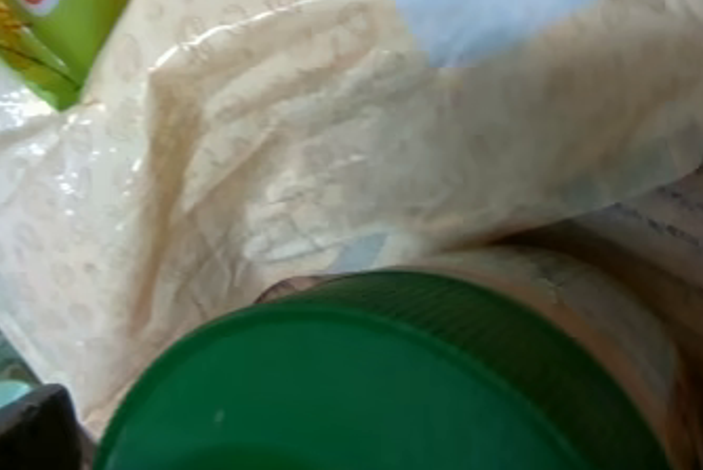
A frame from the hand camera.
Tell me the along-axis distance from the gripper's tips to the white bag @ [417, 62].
4 cm in the pointing direction.
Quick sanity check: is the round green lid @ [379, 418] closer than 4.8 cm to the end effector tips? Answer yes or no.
yes
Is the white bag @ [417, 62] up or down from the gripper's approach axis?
Move the gripper up.
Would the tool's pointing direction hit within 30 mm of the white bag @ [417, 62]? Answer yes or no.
no
